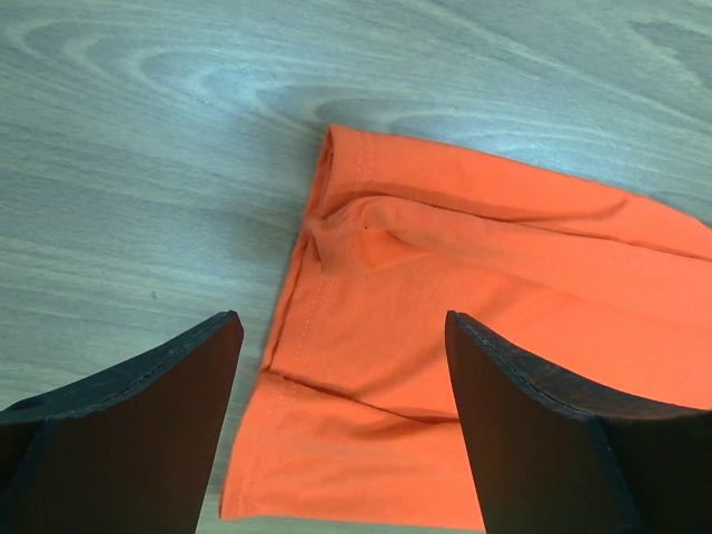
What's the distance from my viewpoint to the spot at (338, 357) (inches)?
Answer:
9.5 in
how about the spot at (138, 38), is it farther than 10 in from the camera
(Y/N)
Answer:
N
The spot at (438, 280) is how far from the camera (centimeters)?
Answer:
23.7 cm
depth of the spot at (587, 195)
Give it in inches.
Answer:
9.0 in
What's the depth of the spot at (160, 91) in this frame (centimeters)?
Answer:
19.1 cm
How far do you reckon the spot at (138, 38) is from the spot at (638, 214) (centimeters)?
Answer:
25.9 cm
